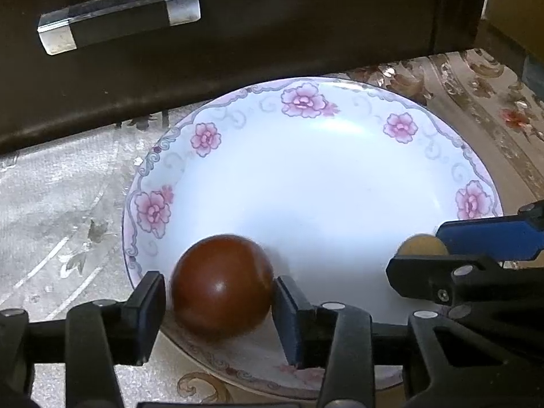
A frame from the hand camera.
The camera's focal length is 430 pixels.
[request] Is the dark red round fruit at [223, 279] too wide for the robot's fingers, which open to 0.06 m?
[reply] No.
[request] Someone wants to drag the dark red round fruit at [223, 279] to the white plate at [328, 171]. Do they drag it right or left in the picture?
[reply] Right.
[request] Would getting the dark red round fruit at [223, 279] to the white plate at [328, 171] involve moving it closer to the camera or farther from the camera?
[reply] Farther.
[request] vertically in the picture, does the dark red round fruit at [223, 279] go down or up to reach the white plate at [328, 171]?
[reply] Up.
